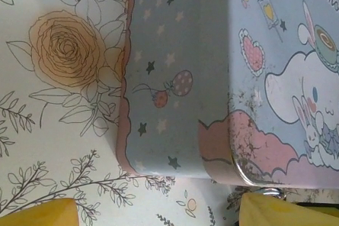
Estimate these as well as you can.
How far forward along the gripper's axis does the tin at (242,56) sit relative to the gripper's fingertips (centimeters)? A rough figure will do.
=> 4
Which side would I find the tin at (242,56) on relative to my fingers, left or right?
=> right
